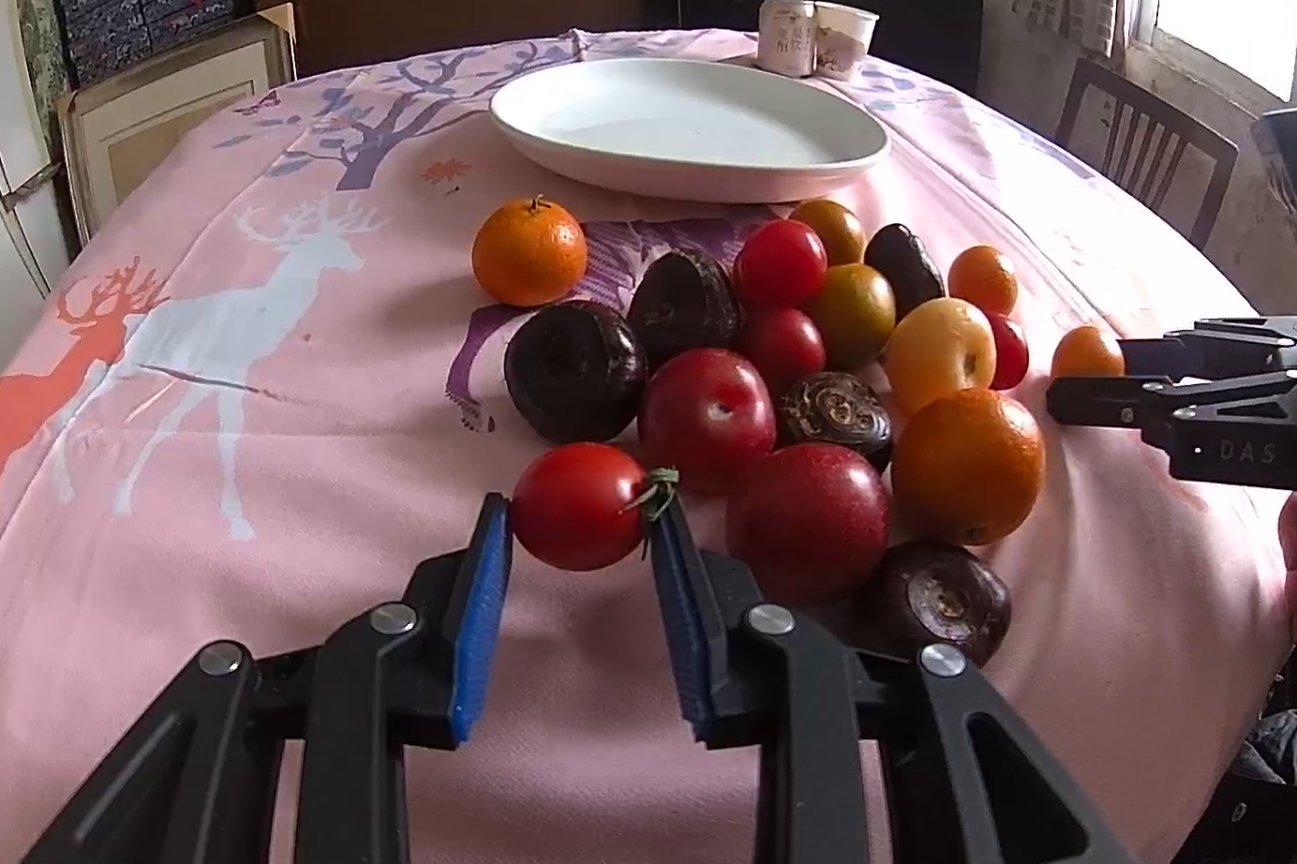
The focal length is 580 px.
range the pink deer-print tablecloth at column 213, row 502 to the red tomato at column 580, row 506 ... 12.7 cm.
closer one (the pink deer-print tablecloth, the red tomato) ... The red tomato.
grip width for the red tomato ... 2.5 cm.
